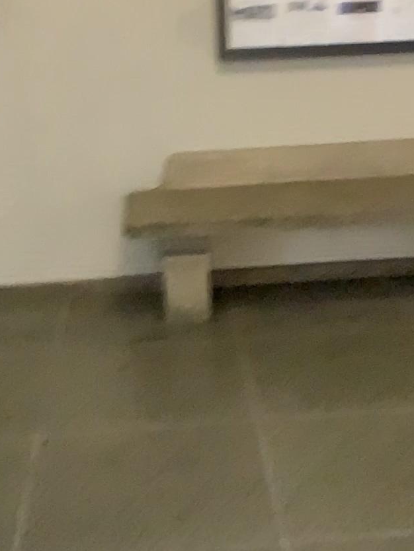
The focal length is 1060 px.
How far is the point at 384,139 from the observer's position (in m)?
4.49

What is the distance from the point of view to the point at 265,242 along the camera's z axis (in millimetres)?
4370

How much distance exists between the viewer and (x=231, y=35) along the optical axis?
4.28m

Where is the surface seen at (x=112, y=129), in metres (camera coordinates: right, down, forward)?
(-0.40, -0.61, 4.38)

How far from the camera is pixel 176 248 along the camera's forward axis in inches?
164

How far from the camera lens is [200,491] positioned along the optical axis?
302 cm

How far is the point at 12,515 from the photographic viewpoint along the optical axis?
294cm

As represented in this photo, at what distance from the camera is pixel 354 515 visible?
9.38ft

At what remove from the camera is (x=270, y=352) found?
3.97 metres

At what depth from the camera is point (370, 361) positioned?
3.83 metres
